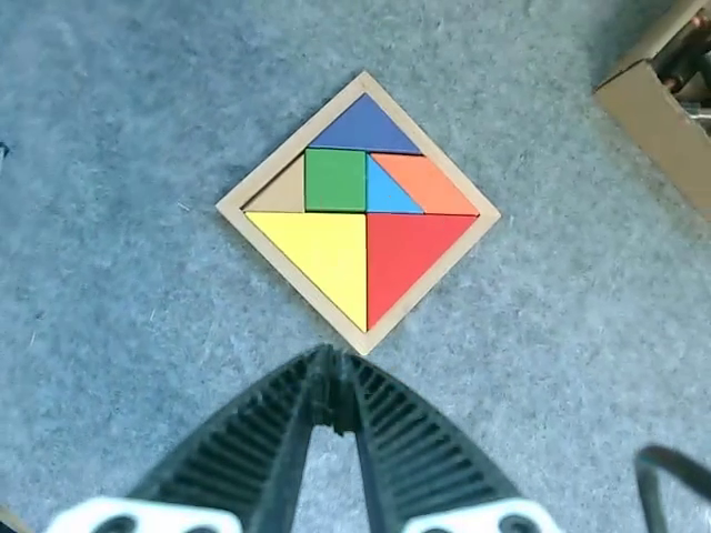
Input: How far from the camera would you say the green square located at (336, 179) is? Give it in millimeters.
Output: 291
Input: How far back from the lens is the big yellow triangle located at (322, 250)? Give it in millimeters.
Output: 287
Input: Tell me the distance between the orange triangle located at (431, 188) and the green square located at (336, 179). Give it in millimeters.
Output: 58
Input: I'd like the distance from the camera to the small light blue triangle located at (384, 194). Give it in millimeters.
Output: 295
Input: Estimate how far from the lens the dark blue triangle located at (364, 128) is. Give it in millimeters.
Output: 296
